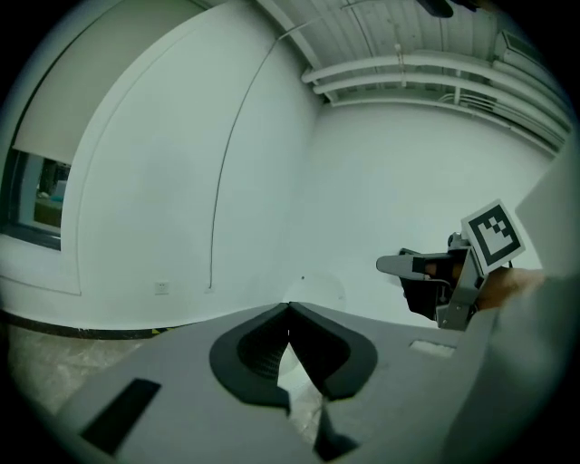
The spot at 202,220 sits 80.9 centimeters from the camera.
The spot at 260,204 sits 115.3 centimeters from the camera.
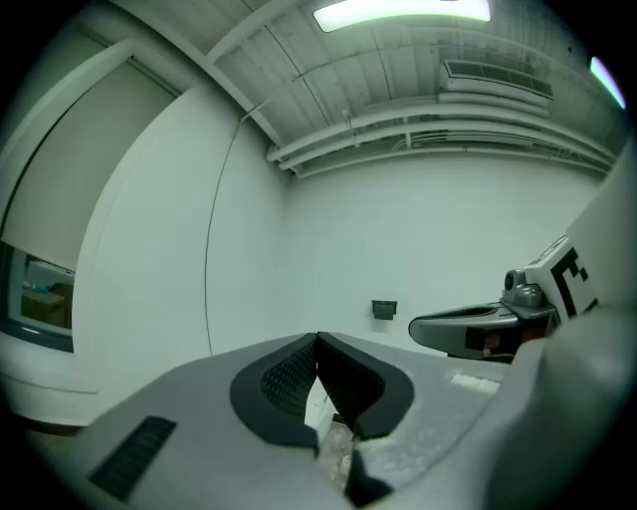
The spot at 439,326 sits 10.1 centimeters from the camera.
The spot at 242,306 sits 126.0 centimeters from the camera.
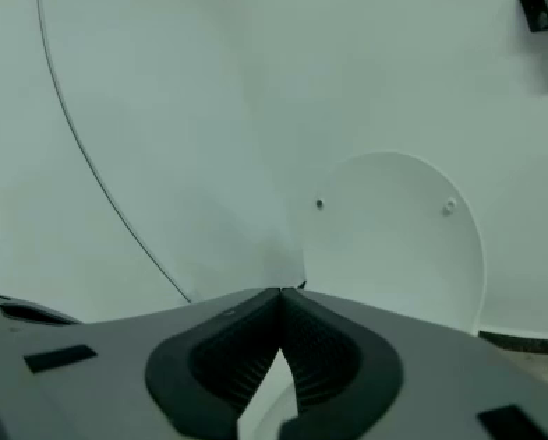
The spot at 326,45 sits 53.5 centimeters from the camera.
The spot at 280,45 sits 65.4 centimeters from the camera.
